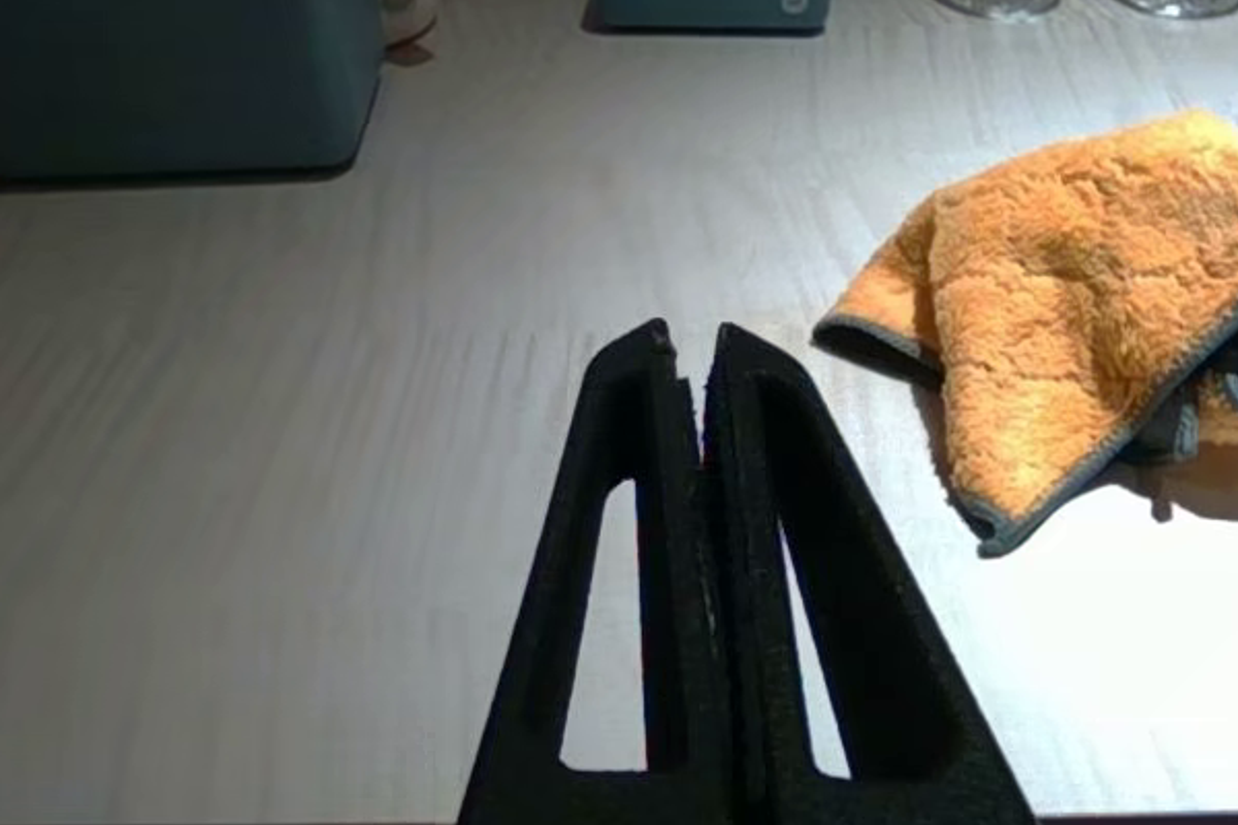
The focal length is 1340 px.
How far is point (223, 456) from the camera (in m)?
0.424
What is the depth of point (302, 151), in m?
0.554
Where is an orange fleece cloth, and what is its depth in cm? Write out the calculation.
Position in the image: (1131, 298)
Edges: (1045, 146), (1164, 458)
Size in pixels = √((1164 - 1045)² + (458 - 146)²) = 334 px
Real size ≈ 10.1 cm
Distance from the camera = focal length × real size / size in pixels = 1340 × 10.1 / 334 = 40.5 cm
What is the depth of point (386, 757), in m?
0.330
